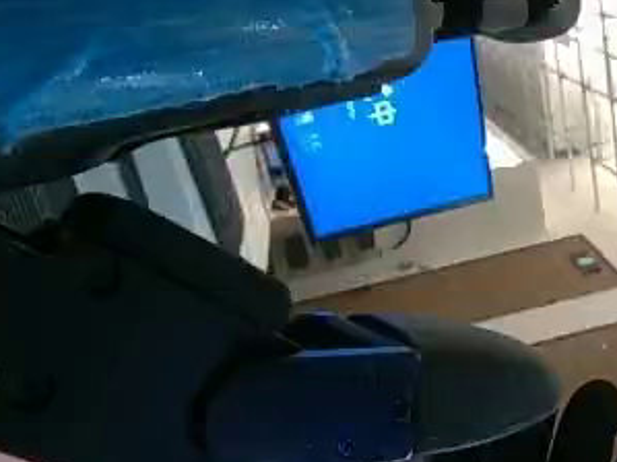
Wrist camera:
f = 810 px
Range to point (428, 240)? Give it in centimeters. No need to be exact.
Depth: 456 cm.
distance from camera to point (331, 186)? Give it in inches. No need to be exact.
That's 55 in.
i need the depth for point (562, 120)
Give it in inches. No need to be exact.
About 196 in.
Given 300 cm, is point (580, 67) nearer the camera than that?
nope
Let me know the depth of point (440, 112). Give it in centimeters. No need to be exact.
Looks like 134 cm.
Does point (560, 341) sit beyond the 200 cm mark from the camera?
yep
